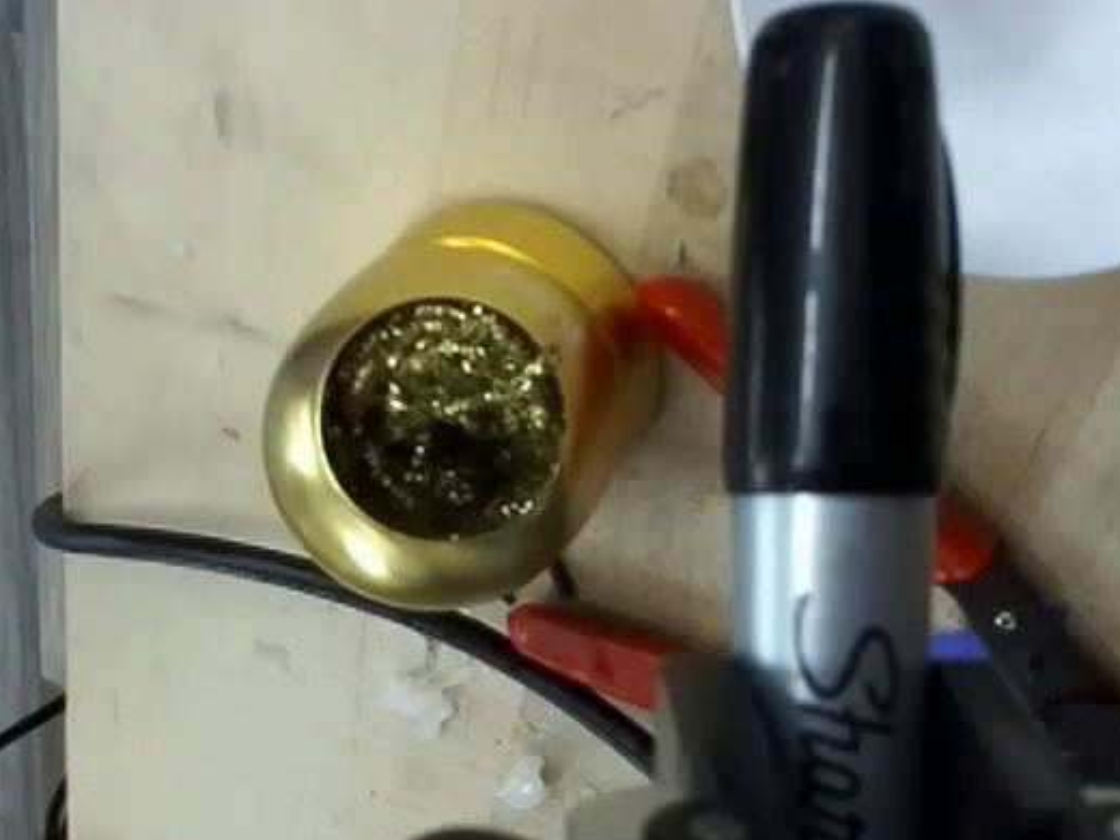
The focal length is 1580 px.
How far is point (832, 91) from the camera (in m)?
0.155
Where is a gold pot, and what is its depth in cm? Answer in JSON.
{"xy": [464, 399], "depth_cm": 29.5}
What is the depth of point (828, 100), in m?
0.155
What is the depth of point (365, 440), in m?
0.292
